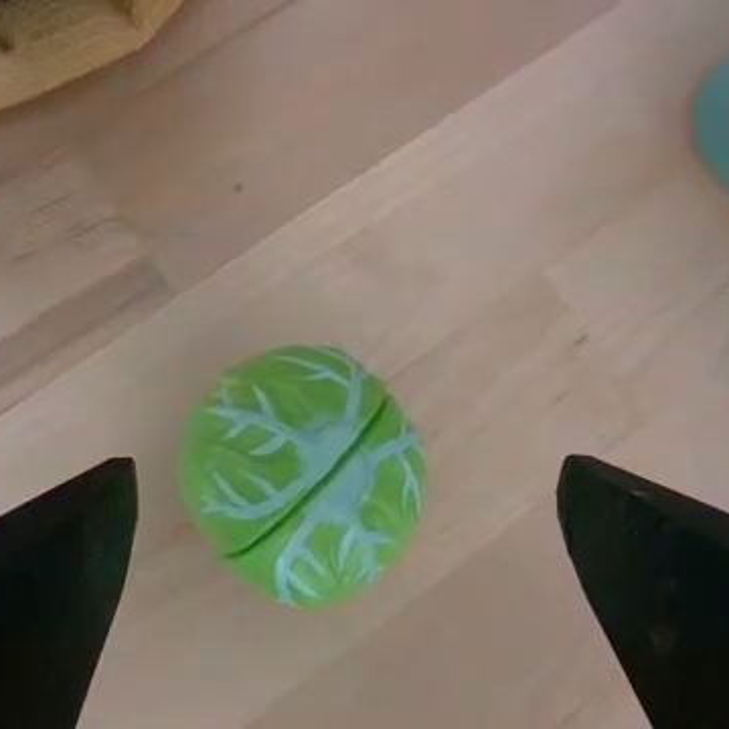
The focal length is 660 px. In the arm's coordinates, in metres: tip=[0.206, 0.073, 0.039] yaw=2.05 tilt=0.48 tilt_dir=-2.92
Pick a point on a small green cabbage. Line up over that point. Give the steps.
Small green cabbage: pixel (302, 474)
Going straight down, the gripper lands at: (322, 483)
Error right in the picture ≈ -0.004 m
Error up in the picture ≈ 0.001 m
Picture right, in the arm's axes = (cos(yaw), sin(yaw)) = (cos(2.05), sin(2.05)) = (-0.461, 0.887)
Picture up, in the arm's axes = (-sin(yaw), cos(yaw)) = (-0.887, -0.461)
Move = error right × picture right + error up × picture up = -0.004 × (-0.461, 0.887) + 0.001 × (-0.887, -0.461) = (0.001, -0.004) m
Goal = tip + move = (0.206, 0.073) + (0.001, -0.004) = (0.207, 0.069) m
Length of the move = √(0.001² + (-0.004)²) = 0.004 m
Lined up before the move (within 0.02 m)? 0.004 < 0.02, so yes
